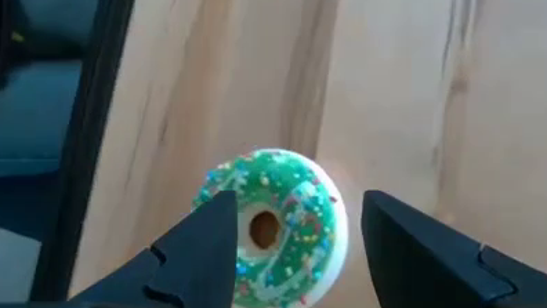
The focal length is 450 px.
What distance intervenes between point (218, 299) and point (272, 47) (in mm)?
105

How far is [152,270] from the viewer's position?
0.221 ft

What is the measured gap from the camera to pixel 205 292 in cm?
7.3

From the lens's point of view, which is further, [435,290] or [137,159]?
[137,159]

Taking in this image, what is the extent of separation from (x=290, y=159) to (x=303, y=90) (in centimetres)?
3.5

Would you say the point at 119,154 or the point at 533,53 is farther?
the point at 119,154

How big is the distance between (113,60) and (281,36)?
0.263ft

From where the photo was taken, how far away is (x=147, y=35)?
0.19 m

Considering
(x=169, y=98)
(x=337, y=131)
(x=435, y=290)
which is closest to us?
(x=435, y=290)

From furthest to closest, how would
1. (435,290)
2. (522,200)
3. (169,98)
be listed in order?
1. (169,98)
2. (522,200)
3. (435,290)

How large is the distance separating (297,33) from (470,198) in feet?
0.26

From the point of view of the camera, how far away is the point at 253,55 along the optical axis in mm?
167

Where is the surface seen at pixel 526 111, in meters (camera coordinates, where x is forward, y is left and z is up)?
(0.127, -0.072, 0.012)

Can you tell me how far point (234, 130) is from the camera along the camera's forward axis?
165mm

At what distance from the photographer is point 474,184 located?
0.13 meters

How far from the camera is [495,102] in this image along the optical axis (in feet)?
0.43

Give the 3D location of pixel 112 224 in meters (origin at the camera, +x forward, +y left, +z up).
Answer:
(0.181, 0.065, -0.028)

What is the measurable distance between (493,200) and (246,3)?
11.1 cm

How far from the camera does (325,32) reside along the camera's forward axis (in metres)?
0.16

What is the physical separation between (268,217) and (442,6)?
0.283 ft

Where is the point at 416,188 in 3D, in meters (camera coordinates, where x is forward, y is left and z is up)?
(0.136, -0.043, -0.010)

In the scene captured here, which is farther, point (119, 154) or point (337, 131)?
point (119, 154)

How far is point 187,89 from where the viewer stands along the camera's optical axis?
17.7 cm
